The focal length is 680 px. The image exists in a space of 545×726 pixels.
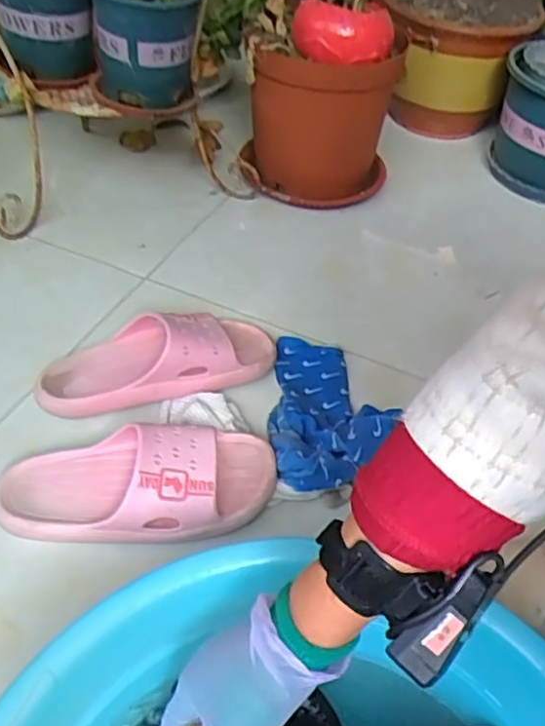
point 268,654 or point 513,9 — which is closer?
point 268,654

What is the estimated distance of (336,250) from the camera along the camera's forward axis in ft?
3.230

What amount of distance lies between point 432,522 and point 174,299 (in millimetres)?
595

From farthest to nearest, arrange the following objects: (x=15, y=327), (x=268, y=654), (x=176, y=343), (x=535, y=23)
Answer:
(x=535, y=23) > (x=15, y=327) > (x=176, y=343) > (x=268, y=654)

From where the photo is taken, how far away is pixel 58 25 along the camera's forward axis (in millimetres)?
816

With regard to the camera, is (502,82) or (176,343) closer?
(176,343)

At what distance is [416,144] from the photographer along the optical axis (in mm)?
1222

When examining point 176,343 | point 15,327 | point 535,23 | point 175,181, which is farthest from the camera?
point 535,23

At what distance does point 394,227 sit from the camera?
41.16 inches

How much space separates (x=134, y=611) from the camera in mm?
451

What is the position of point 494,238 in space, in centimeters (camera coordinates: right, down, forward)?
(34.5, -19.2, 105.6)

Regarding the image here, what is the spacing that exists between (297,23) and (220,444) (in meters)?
0.569

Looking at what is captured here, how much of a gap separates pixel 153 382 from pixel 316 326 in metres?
0.233

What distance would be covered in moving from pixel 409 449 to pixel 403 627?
0.104 m

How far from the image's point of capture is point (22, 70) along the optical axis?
836 mm

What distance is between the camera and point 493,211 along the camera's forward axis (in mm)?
1099

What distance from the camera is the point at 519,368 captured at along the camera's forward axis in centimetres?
32.0

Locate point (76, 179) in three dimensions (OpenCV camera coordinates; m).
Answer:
(-0.298, -0.278, 1.080)

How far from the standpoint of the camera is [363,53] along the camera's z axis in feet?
2.971

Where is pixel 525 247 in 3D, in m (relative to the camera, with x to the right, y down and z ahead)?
(0.384, -0.175, 1.030)

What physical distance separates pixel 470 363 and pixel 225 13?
808mm

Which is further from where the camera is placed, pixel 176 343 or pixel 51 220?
pixel 51 220

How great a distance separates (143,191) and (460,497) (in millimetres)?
780
